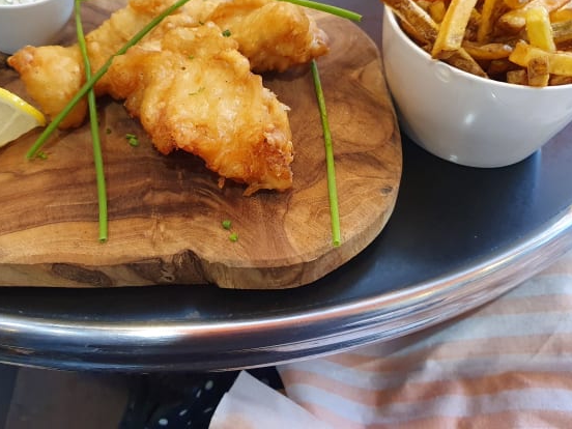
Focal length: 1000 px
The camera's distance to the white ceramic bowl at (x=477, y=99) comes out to 47 centimeters.
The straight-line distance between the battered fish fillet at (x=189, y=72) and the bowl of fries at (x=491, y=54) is 14 centimeters.
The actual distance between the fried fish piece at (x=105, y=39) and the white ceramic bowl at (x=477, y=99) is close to 19 centimeters.
